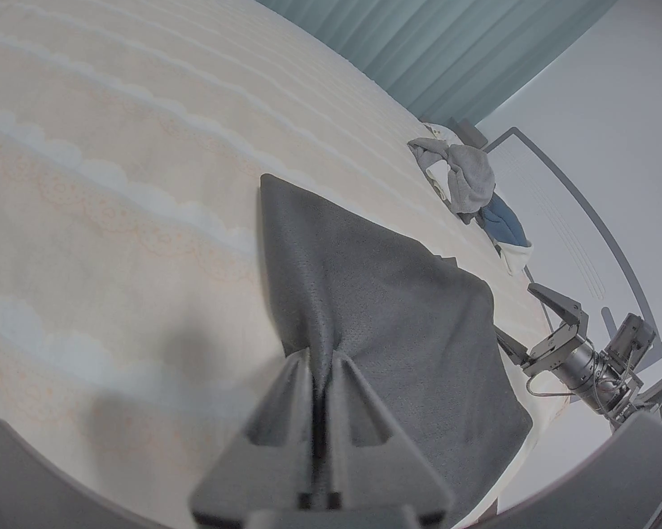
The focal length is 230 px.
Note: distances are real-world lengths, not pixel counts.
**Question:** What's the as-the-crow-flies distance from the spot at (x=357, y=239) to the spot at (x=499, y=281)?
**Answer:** 50.1 centimetres

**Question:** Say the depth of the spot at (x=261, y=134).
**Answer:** 16.7 centimetres

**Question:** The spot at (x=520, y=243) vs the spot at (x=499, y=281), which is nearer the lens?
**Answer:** the spot at (x=499, y=281)

